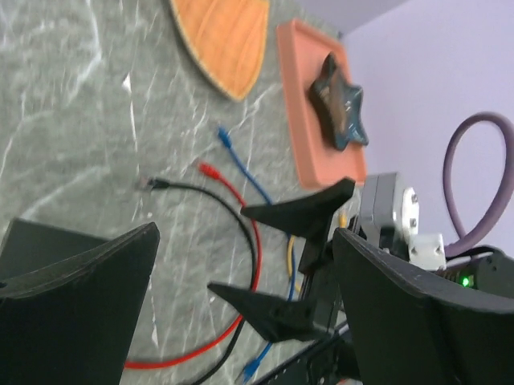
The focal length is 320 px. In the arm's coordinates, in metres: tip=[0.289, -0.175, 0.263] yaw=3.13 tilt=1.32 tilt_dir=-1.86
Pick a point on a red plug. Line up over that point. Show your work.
Red plug: pixel (206, 168)
Spot straight below the gripper: (73, 262)
Offset right in the picture ≈ 0.143 m
Offset up in the picture ≈ 0.142 m
Picture right, in the arm's axes = (cos(yaw), sin(yaw)) = (cos(3.13), sin(3.13)) = (-1.000, 0.012)
Picture up, in the arm's axes = (-sin(yaw), cos(yaw)) = (-0.012, -1.000)
Move = offset right × picture right + offset up × picture up = 0.143 × (-1.000, 0.012) + 0.142 × (-0.012, -1.000) = (-0.145, -0.140) m
Goal = tip + move = (0.289, -0.175) + (-0.145, -0.140) = (0.144, -0.315) m
Length of the move = √((-0.145)² + (-0.140)²) = 0.202 m
Lined up to begin with (within 0.02 m)? 0.202 ≥ 0.02, so no
